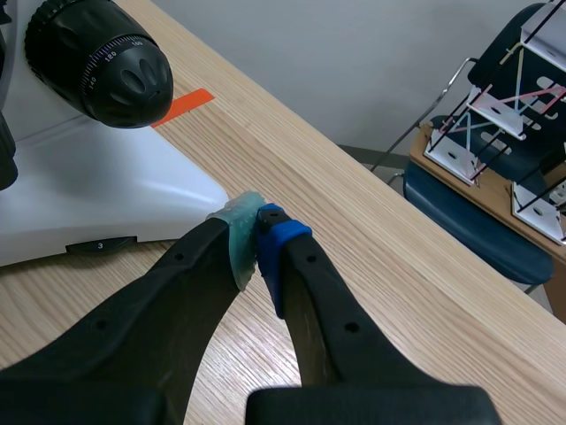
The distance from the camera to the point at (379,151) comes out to 147.4cm.
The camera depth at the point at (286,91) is 121.1cm.
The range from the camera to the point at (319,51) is 111.6cm.
